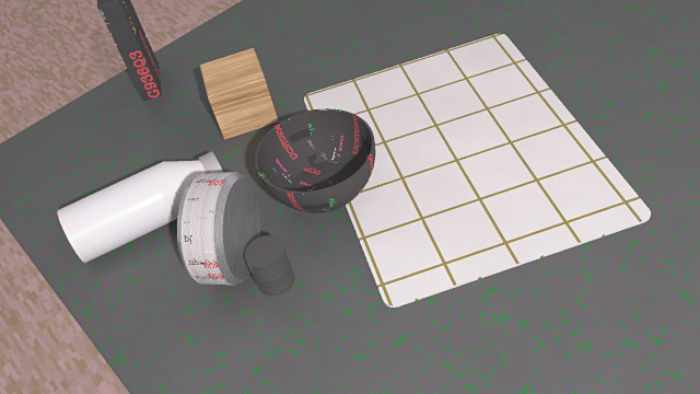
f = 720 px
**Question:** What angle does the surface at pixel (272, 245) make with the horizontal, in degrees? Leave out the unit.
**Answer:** 0

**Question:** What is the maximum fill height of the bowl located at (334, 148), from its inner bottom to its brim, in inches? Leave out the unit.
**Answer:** 1.7

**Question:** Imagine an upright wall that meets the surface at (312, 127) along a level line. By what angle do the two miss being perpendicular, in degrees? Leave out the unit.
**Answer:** 76

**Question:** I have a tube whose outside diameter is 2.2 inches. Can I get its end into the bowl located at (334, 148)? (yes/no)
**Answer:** yes

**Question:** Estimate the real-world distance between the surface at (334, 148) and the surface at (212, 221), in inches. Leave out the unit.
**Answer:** 6.4

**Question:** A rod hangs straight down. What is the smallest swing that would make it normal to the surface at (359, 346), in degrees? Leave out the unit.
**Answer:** 0

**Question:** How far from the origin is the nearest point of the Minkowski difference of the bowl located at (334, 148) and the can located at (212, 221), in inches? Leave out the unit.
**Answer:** 0.4

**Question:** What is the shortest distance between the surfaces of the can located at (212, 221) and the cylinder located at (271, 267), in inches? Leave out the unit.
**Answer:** 0.2

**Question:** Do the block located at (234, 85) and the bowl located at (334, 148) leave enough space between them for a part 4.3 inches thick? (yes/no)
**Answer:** no

